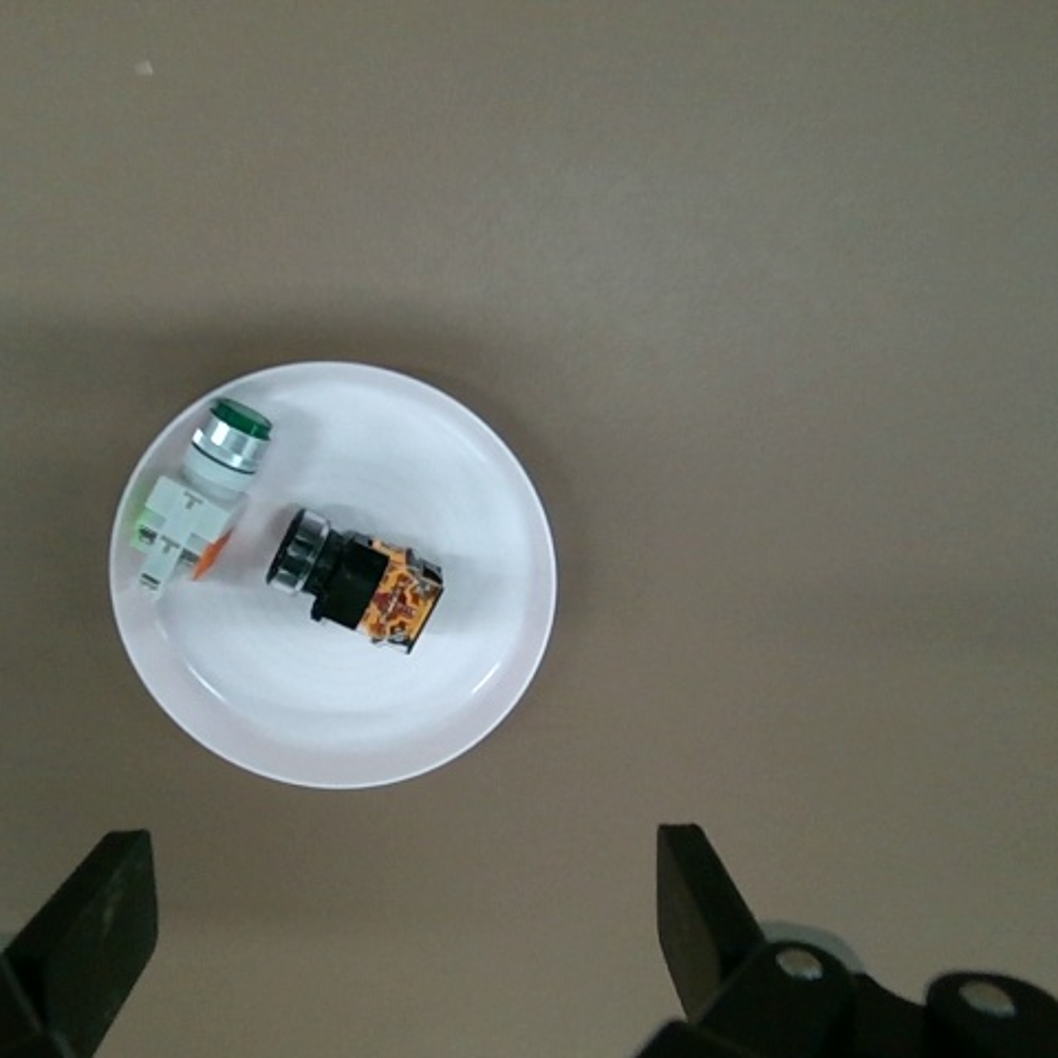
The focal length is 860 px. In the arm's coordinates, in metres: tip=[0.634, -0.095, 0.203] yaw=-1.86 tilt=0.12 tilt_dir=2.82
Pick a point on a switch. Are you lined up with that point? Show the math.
Switch: pixel (358, 578)
Going straight down, the gripper lands at: (431, 573)
Gap right in the image ≈ -0.028 m
Gap up in the image ≈ 0.001 m
Image right, in the arm's axes = (cos(yaw), sin(yaw)) = (cos(-1.86), sin(-1.86)) = (-0.285, -0.958)
Image up, in the arm's axes = (-sin(yaw), cos(yaw)) = (0.958, -0.285)
Move = gap right × image right + gap up × image up = -0.028 × (-0.285, -0.958) + 0.001 × (0.958, -0.285) = (0.009, 0.027) m
Target = tip + move = (0.634, -0.095) + (0.009, 0.027) = (0.643, -0.068) m
Distance to move = √(0.009² + 0.027²) = 0.028 m
Lined up (within 0.02 m)? 0.028 ≥ 0.02, so no
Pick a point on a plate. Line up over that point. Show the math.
Plate: pixel (305, 706)
Going straight down, the gripper lands at: (431, 573)
Gap right in the image ≈ -0.058 m
Gap up in the image ≈ -0.068 m
Image right, in the arm's axes = (cos(yaw), sin(yaw)) = (cos(-1.86), sin(-1.86)) = (-0.285, -0.958)
Image up, in the arm's axes = (-sin(yaw), cos(yaw)) = (0.958, -0.285)
Move = gap right × image right + gap up × image up = -0.058 × (-0.285, -0.958) + (-0.068) × (0.958, -0.285) = (-0.049, 0.075) m
Target = tip + move = (0.634, -0.095) + (-0.049, 0.075) = (0.585, -0.020) m
Distance to move = √((-0.049)² + 0.075²) = 0.090 m
Lined up before moving (within 0.02 m)? 0.090 ≥ 0.02, so no
